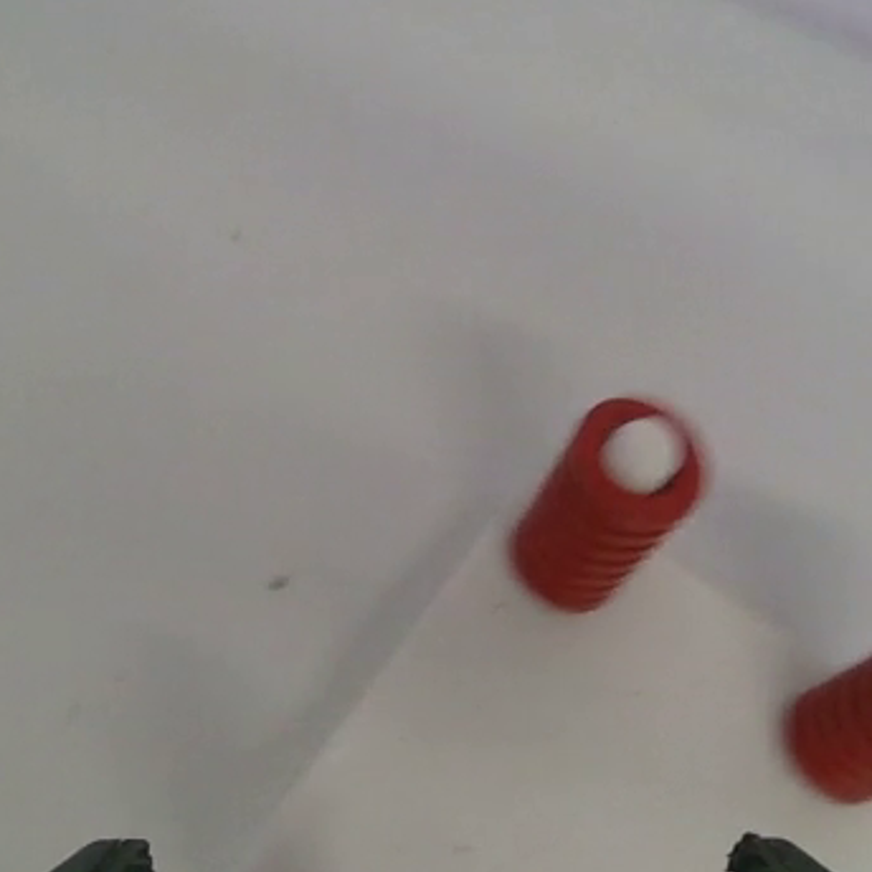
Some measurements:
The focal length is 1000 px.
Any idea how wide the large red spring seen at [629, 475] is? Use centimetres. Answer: Approximately 3 centimetres.
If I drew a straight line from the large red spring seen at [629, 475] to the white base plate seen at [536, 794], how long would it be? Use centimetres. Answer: Approximately 8 centimetres.
